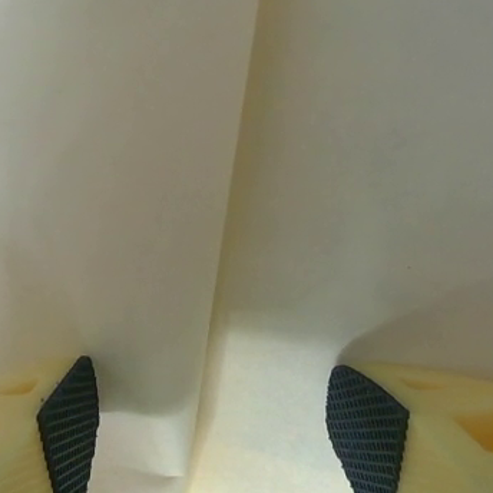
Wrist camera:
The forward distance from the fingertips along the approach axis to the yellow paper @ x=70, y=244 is 0.6 inches.
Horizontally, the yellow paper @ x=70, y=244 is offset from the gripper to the left.
